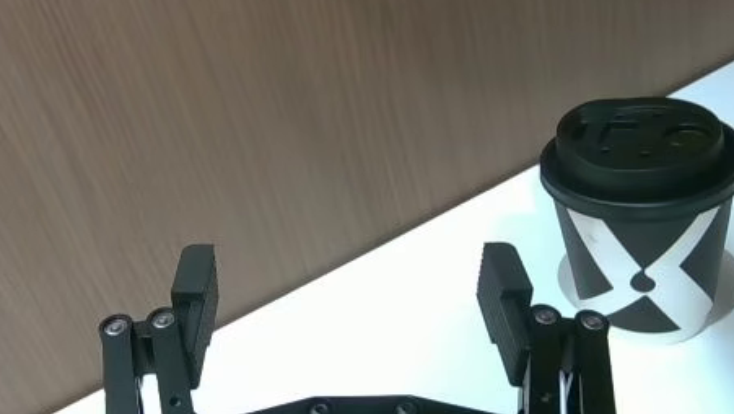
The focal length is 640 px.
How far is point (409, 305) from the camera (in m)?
0.396
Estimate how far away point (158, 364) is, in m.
0.149
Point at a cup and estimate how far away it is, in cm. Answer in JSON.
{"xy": [643, 175], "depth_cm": 27.4}
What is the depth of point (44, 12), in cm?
32.9
